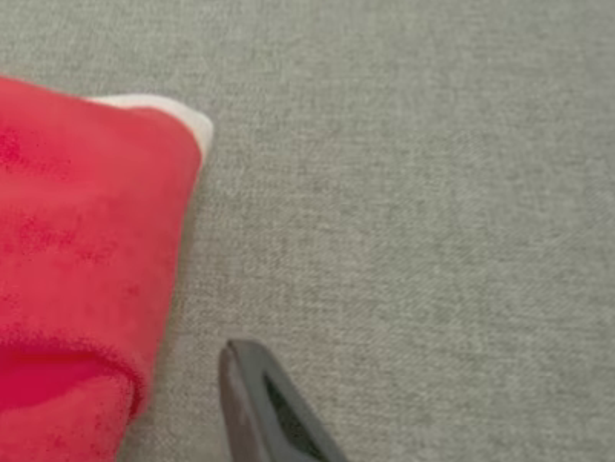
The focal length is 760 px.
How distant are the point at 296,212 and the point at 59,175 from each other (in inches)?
2.25

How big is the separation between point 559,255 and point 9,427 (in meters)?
0.117

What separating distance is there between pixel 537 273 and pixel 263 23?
10.9 centimetres

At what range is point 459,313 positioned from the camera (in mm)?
157

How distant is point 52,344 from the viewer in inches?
4.34

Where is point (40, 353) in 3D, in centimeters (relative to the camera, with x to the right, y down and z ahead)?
(-4.1, 1.9, 11.0)

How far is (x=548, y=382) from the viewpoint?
14.8cm

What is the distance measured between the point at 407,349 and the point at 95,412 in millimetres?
64

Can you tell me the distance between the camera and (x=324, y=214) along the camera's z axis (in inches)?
6.82

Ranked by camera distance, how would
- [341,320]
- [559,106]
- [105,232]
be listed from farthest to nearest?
[559,106]
[341,320]
[105,232]

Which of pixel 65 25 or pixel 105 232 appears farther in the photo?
pixel 65 25

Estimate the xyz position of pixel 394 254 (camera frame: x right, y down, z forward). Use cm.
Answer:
(1.7, 0.5, 16.6)

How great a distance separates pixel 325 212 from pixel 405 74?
0.184ft

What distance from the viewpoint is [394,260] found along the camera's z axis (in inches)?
6.50

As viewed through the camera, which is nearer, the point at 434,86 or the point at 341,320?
the point at 341,320

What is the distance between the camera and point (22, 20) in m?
0.229

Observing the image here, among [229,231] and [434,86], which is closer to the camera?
[229,231]

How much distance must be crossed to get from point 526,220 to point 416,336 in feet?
0.134

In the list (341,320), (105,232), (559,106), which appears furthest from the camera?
(559,106)

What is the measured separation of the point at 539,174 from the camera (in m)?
0.188

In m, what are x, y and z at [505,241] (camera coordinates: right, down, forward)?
(0.039, 0.003, 0.172)

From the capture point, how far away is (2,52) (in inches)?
8.43

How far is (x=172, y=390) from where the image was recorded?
0.138m
